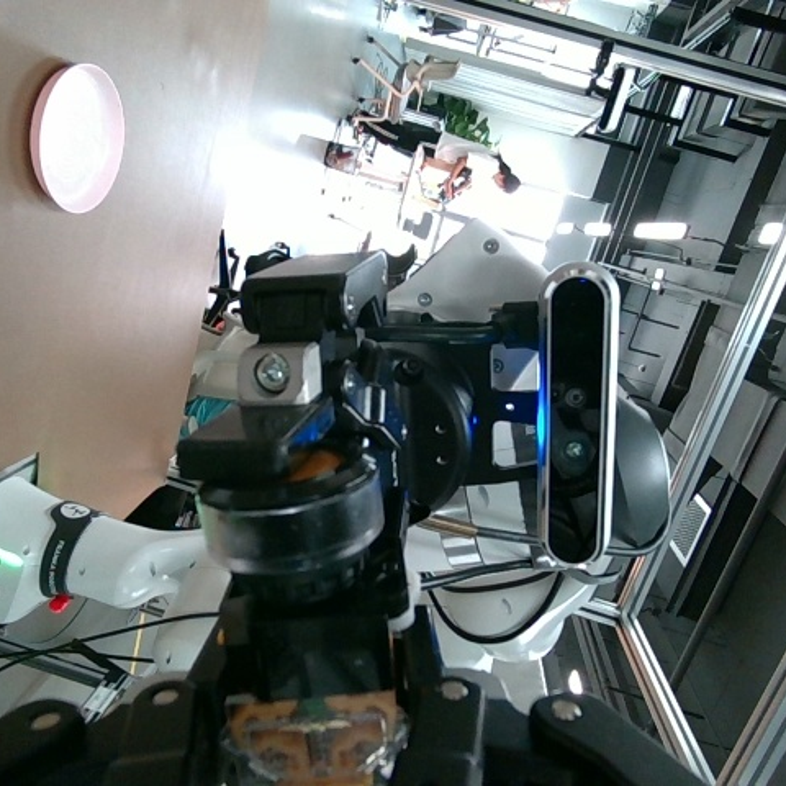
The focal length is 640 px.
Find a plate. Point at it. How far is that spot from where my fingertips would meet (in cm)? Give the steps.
Where the fingertips would meet: pixel (327, 639), depth: about 16.4 cm
Plate: pixel (76, 123), depth: about 80.4 cm
Forward = object depth - fingertip depth = 80.4 - 16.4 = 64.0 cm
Right of the fingertips: about -36.1 cm
Down from the fingertips: about -41.5 cm
Distance = sqrt(forward^2 + right^2 + down^2) = sqrt(64.0^2 + (-36.1)^2 + (-41.5)^2) = 84.4 cm
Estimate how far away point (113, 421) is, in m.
1.197
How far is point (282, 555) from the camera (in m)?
0.131
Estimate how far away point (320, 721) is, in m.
0.128
